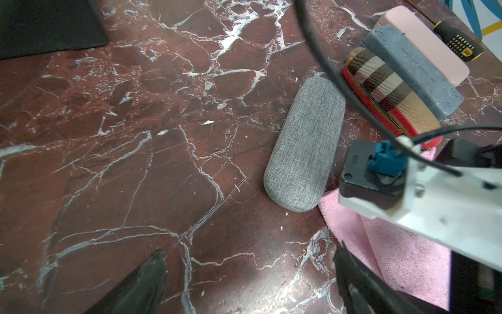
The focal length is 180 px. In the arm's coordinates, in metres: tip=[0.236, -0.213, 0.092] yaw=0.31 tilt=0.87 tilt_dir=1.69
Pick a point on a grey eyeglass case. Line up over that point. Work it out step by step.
Grey eyeglass case: at (303, 143)
Going straight down, the gripper lands at: (232, 244)
Error right in the image: about 0.068 m
Error up in the image: about 0.090 m
Image right, in the arm's axes = (cos(yaw), sin(yaw)) = (cos(0.31), sin(0.31)) = (0.952, 0.305)
Image up, in the arm's axes = (-sin(yaw), cos(yaw)) = (-0.305, 0.952)
Move = error right * image right + error up * image up = 0.068 * (0.952, 0.305) + 0.090 * (-0.305, 0.952) = (0.037, 0.106) m
Target = tip + move = (0.236, -0.213) + (0.037, 0.106) = (0.273, -0.107) m
Length of the move = sqrt(0.037^2 + 0.106^2) = 0.112 m
Lined up already (within 0.02 m)? 0.112 >= 0.02, so no
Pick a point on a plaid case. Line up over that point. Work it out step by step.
Plaid case: at (385, 92)
Going straight down, the gripper lands at: (232, 244)
Error right in the image: about 0.191 m
Error up in the image: about 0.168 m
Image right, in the arm's axes = (cos(yaw), sin(yaw)) = (cos(0.31), sin(0.31)) = (0.952, 0.305)
Image up, in the arm's axes = (-sin(yaw), cos(yaw)) = (-0.305, 0.952)
Move = error right * image right + error up * image up = 0.191 * (0.952, 0.305) + 0.168 * (-0.305, 0.952) = (0.131, 0.218) m
Target = tip + move = (0.236, -0.213) + (0.131, 0.218) = (0.367, 0.005) m
Length of the move = sqrt(0.131^2 + 0.218^2) = 0.254 m
Lined up already (within 0.02 m)? 0.254 >= 0.02, so no
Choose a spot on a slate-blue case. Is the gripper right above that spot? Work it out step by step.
Slate-blue case: at (412, 71)
Going straight down, the gripper lands at: (232, 244)
Error right in the image: about 0.254 m
Error up in the image: about 0.214 m
Image right, in the arm's axes = (cos(yaw), sin(yaw)) = (cos(0.31), sin(0.31)) = (0.952, 0.305)
Image up, in the arm's axes = (-sin(yaw), cos(yaw)) = (-0.305, 0.952)
Move = error right * image right + error up * image up = 0.254 * (0.952, 0.305) + 0.214 * (-0.305, 0.952) = (0.177, 0.281) m
Target = tip + move = (0.236, -0.213) + (0.177, 0.281) = (0.413, 0.068) m
Length of the move = sqrt(0.177^2 + 0.281^2) = 0.332 m
Lined up (within 0.02 m)? 0.332 >= 0.02, so no
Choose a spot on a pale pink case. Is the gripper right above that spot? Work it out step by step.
Pale pink case: at (423, 43)
Going straight down, the gripper lands at: (232, 244)
Error right in the image: about 0.306 m
Error up in the image: about 0.279 m
Image right, in the arm's axes = (cos(yaw), sin(yaw)) = (cos(0.31), sin(0.31)) = (0.952, 0.305)
Image up, in the arm's axes = (-sin(yaw), cos(yaw)) = (-0.305, 0.952)
Move = error right * image right + error up * image up = 0.306 * (0.952, 0.305) + 0.279 * (-0.305, 0.952) = (0.206, 0.359) m
Target = tip + move = (0.236, -0.213) + (0.206, 0.359) = (0.442, 0.146) m
Length of the move = sqrt(0.206^2 + 0.359^2) = 0.414 m
Lined up (within 0.02 m)? 0.414 >= 0.02, so no
